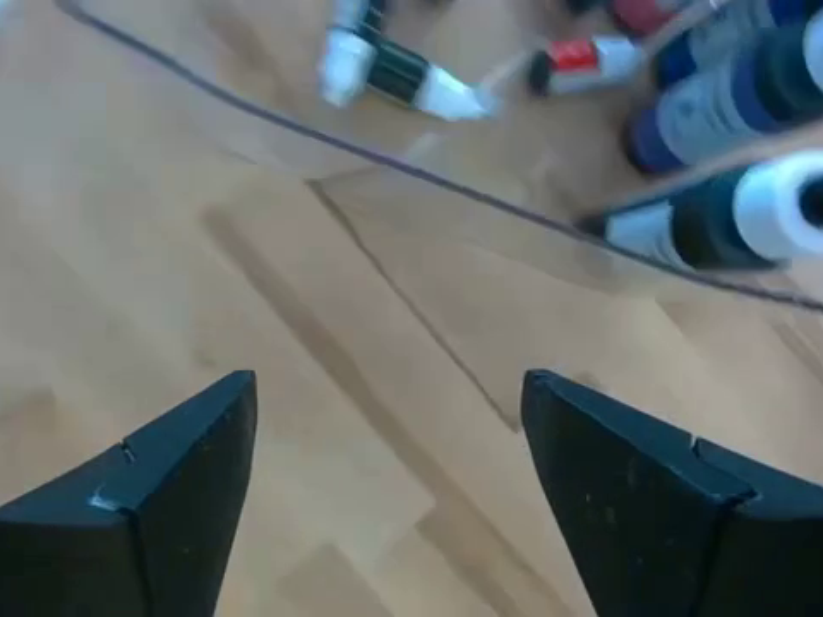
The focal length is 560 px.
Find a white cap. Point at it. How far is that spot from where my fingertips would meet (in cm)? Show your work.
Where the fingertips would meet: at (404, 401), depth ≈ 10.9 cm
White cap: at (782, 237), depth ≈ 14.7 cm
Ahead = object depth − fingertip depth = 14.7 − 10.9 = 3.8 cm
Right of the fingertips ≈ 10.5 cm
Down from the fingertips ≈ -3.7 cm
Distance = √(ahead² + right² + down²) = √(3.8² + 10.5² + (-3.7)²) = 11.8 cm
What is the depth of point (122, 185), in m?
0.223
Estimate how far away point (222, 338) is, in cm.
22.6
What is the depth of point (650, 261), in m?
0.197
